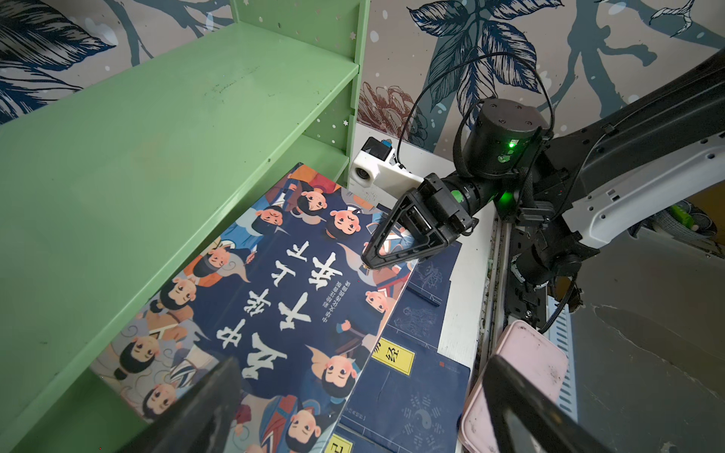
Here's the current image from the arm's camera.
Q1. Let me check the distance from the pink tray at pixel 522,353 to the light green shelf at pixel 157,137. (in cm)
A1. 52.9 cm

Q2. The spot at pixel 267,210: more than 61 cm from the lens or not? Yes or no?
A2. no

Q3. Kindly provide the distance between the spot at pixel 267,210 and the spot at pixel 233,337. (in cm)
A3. 11.7 cm

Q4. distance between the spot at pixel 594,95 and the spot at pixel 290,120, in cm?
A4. 63.5 cm

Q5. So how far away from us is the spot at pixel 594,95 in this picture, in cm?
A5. 52.8 cm

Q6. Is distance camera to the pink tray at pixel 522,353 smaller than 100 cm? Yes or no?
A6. yes

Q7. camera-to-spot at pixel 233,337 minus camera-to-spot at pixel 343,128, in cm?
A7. -22.8 cm

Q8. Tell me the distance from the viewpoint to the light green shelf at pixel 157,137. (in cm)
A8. 21.7 cm

